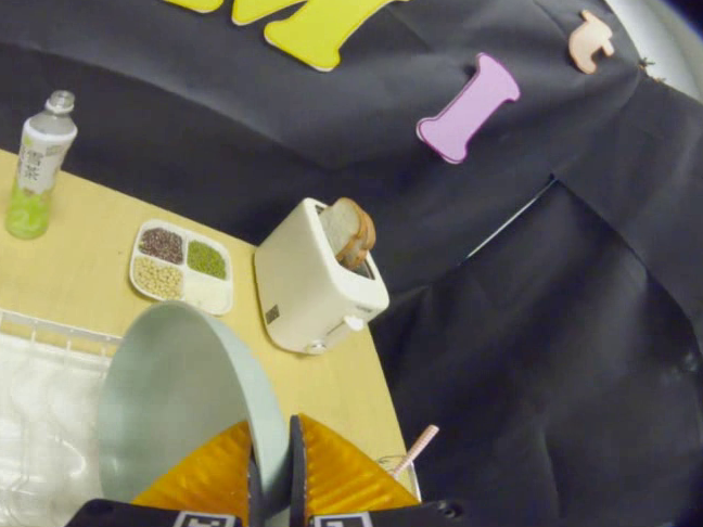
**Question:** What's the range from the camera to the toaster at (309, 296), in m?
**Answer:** ~0.486 metres.

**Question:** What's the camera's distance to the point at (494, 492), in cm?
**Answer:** ~61.0 centimetres.

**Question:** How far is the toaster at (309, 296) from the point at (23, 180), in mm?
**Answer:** ~419 millimetres.

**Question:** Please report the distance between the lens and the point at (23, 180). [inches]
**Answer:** ~9.8 inches.

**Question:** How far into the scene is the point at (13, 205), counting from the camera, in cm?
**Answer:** ~26.9 centimetres.

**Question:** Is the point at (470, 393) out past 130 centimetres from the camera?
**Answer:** No.

